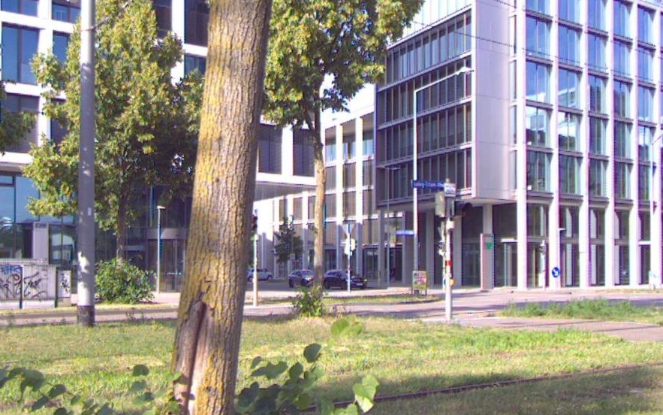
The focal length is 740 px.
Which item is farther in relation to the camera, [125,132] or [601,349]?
[125,132]

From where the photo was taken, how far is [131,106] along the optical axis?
2239 centimetres

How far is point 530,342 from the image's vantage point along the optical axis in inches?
491

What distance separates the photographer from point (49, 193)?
2341 centimetres

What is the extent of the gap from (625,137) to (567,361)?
6747cm

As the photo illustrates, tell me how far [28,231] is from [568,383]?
34.4 m

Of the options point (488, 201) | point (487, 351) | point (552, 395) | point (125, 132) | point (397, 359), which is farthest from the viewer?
point (488, 201)

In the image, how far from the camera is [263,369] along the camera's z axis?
29.6ft

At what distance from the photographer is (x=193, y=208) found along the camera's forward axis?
2.78 m

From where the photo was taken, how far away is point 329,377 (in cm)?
856

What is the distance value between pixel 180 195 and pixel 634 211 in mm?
82873

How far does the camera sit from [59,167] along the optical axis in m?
22.3

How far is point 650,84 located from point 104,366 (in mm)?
75047

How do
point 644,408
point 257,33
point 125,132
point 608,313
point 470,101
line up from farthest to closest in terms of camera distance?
point 470,101
point 125,132
point 608,313
point 644,408
point 257,33

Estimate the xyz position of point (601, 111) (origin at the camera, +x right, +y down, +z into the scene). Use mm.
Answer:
(22835, -7878, 70502)

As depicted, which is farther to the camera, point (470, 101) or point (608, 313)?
point (470, 101)

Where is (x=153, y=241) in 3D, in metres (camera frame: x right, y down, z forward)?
(-12.72, 2.32, 51.51)

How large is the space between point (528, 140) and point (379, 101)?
15.5m

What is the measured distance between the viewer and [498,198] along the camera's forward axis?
66811mm

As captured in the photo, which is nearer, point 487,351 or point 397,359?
point 397,359

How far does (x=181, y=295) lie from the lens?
270 cm

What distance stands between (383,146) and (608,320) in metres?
56.7

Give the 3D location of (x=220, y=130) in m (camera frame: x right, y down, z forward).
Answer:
(-0.42, -0.28, 2.76)
